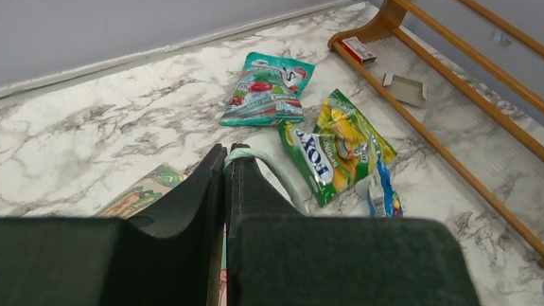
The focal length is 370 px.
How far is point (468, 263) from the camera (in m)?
0.48
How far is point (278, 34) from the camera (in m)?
0.78
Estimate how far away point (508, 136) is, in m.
0.65
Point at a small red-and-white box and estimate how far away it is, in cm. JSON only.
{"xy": [354, 46], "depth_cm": 73.1}
